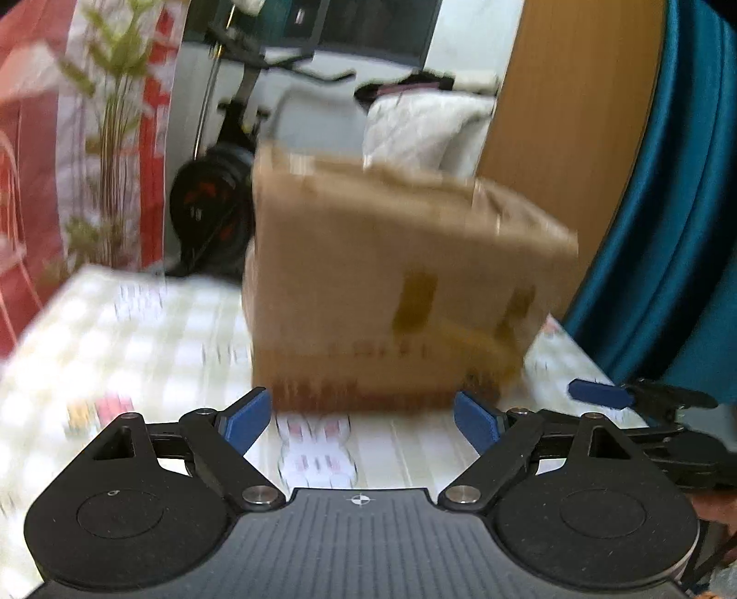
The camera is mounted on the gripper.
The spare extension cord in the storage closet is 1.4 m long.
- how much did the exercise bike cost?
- Can't tell the exercise bike's price from a photo.
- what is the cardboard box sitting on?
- The box is on a table covered with a pale checked cloth.
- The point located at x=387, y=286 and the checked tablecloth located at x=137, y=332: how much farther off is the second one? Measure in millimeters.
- approx. 125 mm
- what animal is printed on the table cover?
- a white rabbit
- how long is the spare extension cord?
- The spare extension cord is 1.4 m long.
